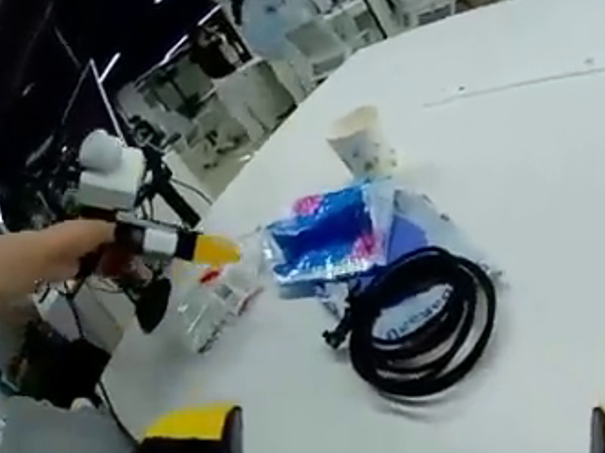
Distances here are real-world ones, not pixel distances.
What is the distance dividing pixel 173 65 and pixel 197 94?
1.989ft

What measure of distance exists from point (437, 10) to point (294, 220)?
2743mm

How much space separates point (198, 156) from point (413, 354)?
4560 millimetres

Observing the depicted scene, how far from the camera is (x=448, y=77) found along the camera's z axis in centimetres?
58.1

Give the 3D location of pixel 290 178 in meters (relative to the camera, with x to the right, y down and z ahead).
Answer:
(-0.021, -0.078, 0.632)

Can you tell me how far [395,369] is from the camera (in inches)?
9.05

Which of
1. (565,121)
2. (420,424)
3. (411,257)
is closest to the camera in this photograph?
(420,424)

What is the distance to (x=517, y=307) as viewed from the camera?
0.22 meters

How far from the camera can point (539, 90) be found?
0.39 m

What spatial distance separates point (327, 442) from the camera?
23.9cm

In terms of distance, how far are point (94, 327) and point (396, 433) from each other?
182.2 centimetres

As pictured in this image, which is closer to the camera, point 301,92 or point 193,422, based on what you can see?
point 193,422

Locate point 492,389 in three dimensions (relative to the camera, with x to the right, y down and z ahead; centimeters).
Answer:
(10.7, 9.8, 19.3)

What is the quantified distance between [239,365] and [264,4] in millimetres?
3485

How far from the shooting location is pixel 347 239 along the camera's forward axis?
35.3cm

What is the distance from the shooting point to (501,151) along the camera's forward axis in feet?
1.15

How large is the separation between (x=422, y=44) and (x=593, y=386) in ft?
2.88

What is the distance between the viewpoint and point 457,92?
1.685 ft

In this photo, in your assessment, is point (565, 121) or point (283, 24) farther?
point (283, 24)

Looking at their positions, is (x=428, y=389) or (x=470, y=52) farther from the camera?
(x=470, y=52)

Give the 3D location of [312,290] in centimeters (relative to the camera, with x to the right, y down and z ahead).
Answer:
(0.9, 6.2, 37.2)

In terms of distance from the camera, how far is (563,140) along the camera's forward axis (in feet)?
1.00

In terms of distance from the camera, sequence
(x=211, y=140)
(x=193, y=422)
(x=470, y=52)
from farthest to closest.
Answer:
(x=211, y=140) → (x=470, y=52) → (x=193, y=422)
